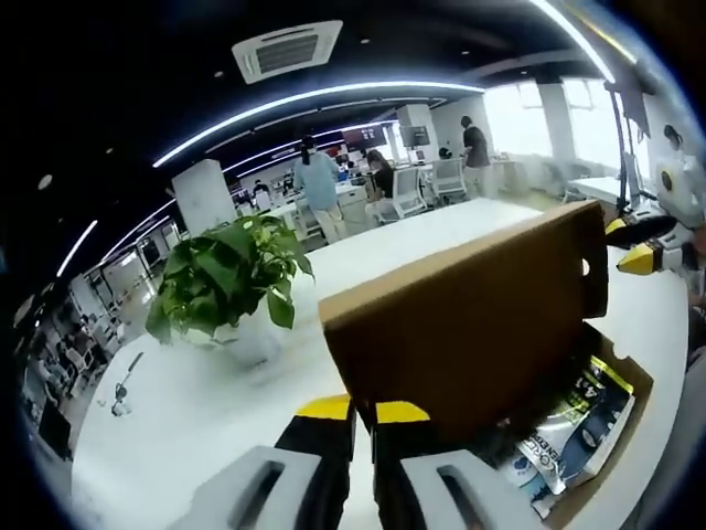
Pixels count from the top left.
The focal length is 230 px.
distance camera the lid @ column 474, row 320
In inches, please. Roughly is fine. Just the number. 5
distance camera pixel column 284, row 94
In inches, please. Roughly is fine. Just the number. 98
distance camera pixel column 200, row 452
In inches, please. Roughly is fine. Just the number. 10
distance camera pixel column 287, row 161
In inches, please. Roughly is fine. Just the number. 203
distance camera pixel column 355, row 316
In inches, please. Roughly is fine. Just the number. 4
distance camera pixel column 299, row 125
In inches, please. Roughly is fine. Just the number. 172
